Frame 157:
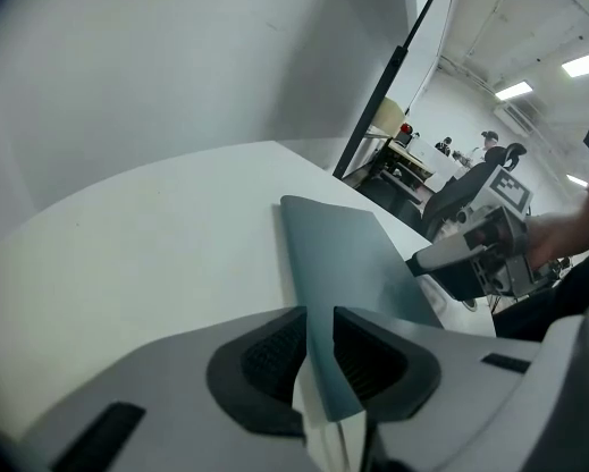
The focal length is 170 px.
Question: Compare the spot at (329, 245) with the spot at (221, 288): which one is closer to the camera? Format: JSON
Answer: {"result": "spot at (221, 288)"}

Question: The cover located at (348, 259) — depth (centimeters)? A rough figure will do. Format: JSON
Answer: {"result_cm": 18}

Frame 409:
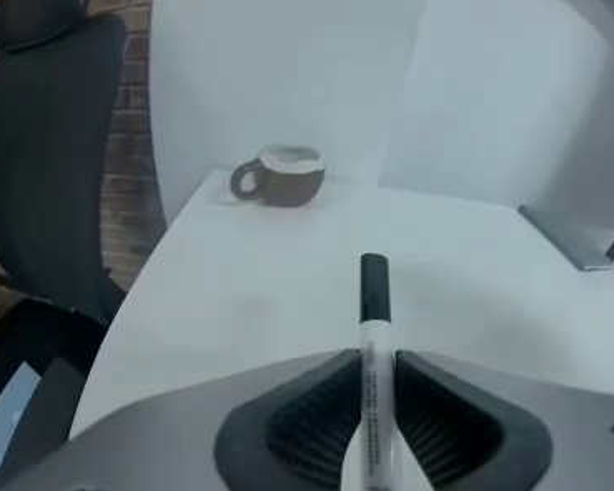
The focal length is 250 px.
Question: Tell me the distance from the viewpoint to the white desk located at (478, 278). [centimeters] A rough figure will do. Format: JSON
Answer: {"result_cm": 27}

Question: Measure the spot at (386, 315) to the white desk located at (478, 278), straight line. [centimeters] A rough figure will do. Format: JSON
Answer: {"result_cm": 24}

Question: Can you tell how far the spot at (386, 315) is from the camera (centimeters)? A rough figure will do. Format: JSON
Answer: {"result_cm": 12}

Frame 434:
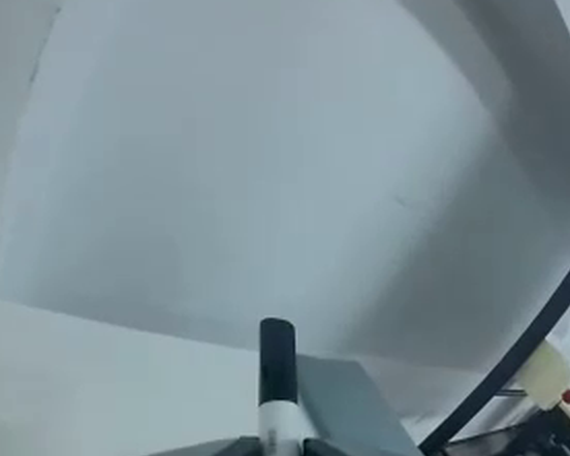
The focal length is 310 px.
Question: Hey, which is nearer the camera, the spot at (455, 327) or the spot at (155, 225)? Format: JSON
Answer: {"result": "spot at (155, 225)"}

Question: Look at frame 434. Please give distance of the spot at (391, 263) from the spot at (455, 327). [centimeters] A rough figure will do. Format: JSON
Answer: {"result_cm": 46}

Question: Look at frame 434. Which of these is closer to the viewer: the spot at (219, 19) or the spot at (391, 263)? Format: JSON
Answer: {"result": "spot at (219, 19)"}

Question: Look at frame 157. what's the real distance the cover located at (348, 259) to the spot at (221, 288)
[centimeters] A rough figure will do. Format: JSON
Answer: {"result_cm": 13}

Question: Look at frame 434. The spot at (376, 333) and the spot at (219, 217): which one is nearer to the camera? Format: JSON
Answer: {"result": "spot at (219, 217)"}

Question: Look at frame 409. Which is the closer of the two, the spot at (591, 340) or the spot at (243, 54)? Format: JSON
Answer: {"result": "spot at (591, 340)"}

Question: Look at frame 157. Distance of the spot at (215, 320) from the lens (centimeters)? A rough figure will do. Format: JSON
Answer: {"result_cm": 12}

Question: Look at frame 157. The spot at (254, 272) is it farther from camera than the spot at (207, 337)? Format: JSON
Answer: {"result": true}

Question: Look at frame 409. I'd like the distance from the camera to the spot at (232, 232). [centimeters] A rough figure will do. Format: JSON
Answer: {"result_cm": 31}

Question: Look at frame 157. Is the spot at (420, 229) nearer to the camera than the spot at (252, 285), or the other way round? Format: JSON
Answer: {"result": "spot at (252, 285)"}

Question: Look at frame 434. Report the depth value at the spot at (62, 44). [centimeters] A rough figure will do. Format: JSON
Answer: {"result_cm": 33}

